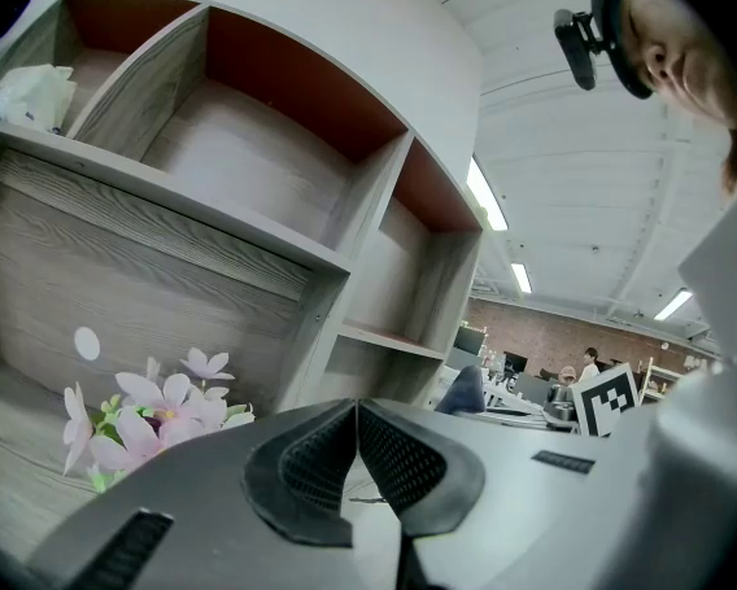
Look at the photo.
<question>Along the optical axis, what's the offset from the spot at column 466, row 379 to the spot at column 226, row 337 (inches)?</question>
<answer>1.4 inches.</answer>
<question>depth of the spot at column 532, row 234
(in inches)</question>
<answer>89.1 inches.</answer>
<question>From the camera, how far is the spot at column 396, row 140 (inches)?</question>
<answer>9.2 inches.</answer>
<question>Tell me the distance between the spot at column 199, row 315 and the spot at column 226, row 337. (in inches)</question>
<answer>2.0 inches.</answer>
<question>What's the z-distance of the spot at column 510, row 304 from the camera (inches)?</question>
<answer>150.9 inches.</answer>
